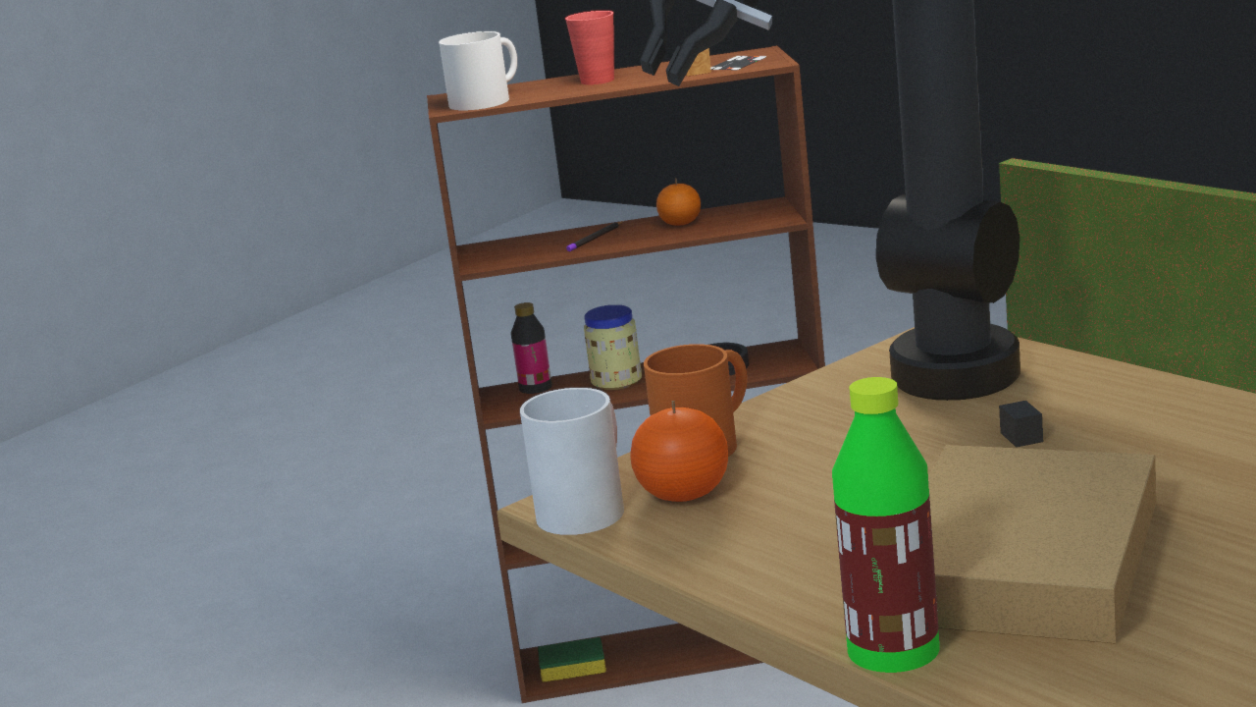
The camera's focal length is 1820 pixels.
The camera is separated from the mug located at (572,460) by 4.7 feet.
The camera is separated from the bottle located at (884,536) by 3.8 feet.
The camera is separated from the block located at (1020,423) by 4.9 feet.
